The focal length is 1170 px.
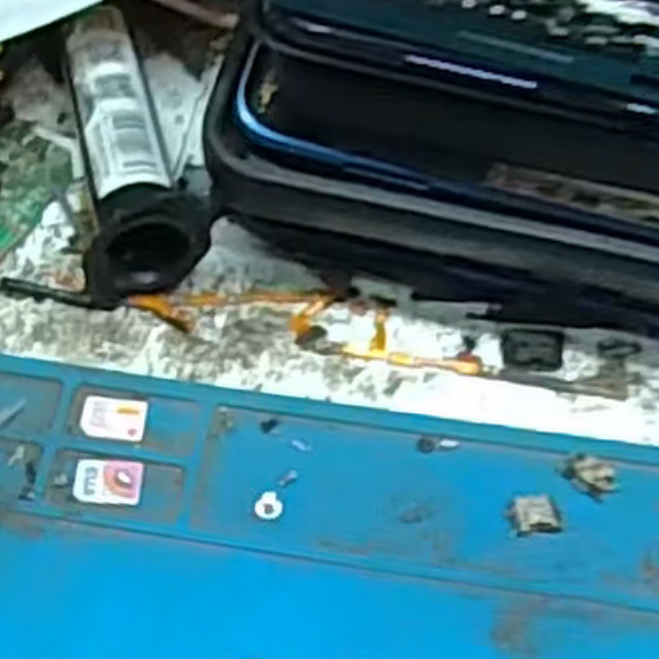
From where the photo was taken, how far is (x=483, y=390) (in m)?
0.235

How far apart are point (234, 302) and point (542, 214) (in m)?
0.066

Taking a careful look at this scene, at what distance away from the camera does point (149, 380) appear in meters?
0.232

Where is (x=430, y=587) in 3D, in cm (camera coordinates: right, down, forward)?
(1.7, 4.5, 20.8)

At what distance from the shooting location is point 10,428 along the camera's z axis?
22.1cm

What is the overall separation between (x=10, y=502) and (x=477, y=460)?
8.8 cm

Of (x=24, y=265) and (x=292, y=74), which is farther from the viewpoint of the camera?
(x=24, y=265)

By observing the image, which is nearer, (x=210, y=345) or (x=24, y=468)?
(x=24, y=468)

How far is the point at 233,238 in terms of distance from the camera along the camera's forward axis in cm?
25.5

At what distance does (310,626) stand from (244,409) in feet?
0.152

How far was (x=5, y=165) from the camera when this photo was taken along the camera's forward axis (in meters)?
0.261

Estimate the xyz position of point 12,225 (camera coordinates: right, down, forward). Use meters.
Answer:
(-0.070, -0.023, 0.252)

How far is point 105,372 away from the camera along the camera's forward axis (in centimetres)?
23.1

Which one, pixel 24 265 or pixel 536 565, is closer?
pixel 536 565

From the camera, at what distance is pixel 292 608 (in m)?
0.202

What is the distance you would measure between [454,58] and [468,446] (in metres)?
0.075

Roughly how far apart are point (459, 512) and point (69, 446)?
0.074 metres

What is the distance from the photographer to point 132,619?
19.6 centimetres

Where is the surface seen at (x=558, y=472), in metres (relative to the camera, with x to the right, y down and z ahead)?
(0.042, 0.026, 0.222)

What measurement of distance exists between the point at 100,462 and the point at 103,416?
1.0cm

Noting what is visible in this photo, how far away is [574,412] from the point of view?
0.764 feet
